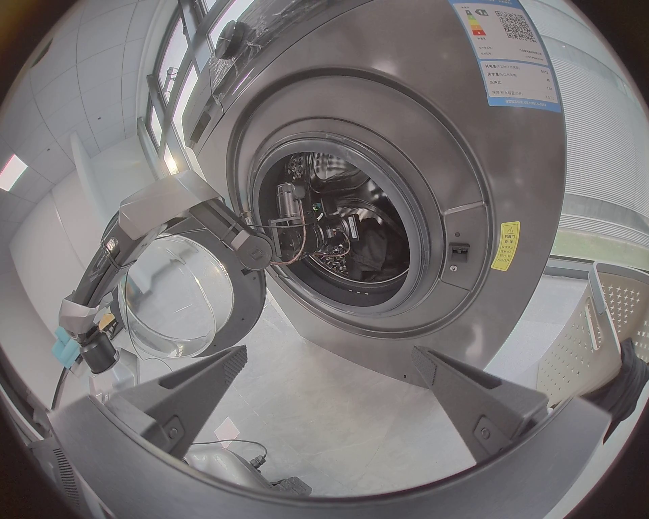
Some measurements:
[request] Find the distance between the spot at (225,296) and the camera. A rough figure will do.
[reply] Roughly 39 centimeters
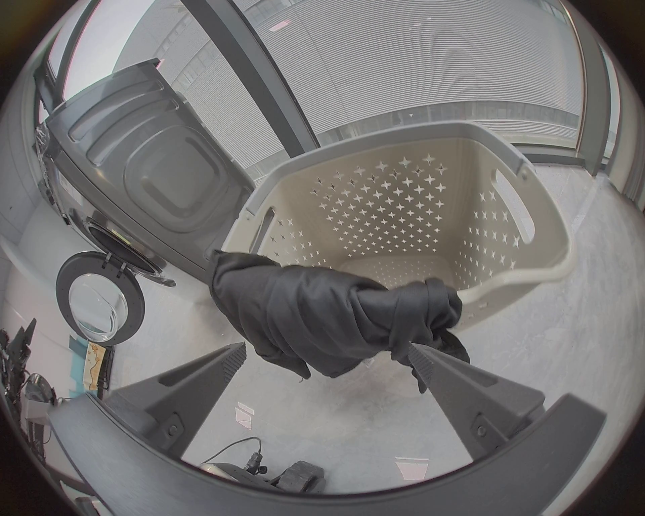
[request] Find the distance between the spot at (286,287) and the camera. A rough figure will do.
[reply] Roughly 16 centimeters
